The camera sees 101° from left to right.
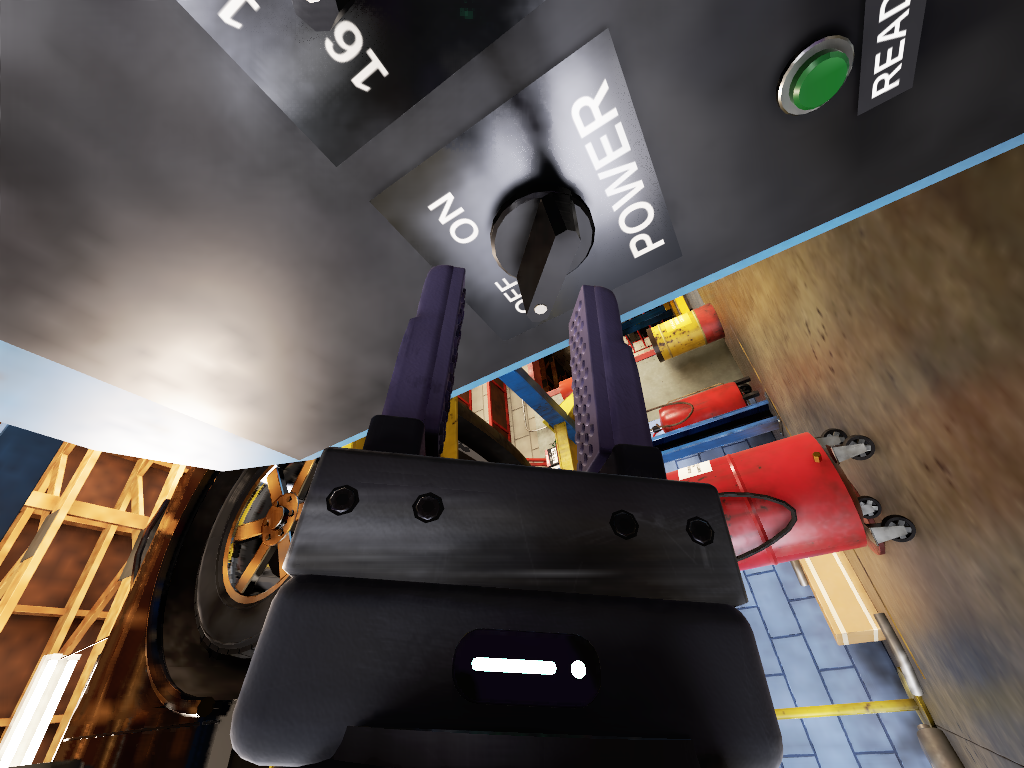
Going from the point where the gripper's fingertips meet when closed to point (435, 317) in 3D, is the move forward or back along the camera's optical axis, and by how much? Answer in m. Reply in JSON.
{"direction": "back", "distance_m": 0.023}

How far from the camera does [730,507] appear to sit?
1427 mm

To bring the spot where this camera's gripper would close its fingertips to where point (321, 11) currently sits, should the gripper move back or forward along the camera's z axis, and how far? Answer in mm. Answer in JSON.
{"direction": "back", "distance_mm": 37}

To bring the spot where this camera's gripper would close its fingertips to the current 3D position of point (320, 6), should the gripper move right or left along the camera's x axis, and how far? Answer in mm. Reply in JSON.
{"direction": "left", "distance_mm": 43}

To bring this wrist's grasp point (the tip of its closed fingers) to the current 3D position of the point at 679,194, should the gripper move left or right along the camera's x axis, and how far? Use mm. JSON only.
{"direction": "right", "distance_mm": 64}

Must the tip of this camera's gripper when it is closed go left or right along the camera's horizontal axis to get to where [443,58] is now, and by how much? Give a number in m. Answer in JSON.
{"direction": "left", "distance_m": 0.023}

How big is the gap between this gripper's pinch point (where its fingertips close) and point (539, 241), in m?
0.038

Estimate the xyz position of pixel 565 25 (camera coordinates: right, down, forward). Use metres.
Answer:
(0.015, -0.104, 0.122)

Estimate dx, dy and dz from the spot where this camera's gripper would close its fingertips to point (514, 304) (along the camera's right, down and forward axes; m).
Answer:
(-0.001, -0.012, 0.077)

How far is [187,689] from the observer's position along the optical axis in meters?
1.154

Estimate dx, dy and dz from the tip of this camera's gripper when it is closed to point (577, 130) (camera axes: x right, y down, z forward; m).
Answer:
(0.020, -0.060, 0.016)

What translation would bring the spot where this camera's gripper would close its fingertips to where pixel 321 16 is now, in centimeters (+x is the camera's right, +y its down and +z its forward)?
(-4.4, -5.3, -3.7)

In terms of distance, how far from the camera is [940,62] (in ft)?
0.452

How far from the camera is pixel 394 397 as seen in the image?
89 millimetres

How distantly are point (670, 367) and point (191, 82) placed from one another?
454.5 cm

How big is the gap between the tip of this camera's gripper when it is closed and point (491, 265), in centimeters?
6.4

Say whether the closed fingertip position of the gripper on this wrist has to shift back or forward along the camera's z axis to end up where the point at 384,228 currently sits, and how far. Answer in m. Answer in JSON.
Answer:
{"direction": "forward", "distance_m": 0.040}

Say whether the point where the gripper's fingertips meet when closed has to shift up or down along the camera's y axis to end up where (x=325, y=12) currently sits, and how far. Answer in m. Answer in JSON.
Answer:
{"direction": "up", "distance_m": 0.054}
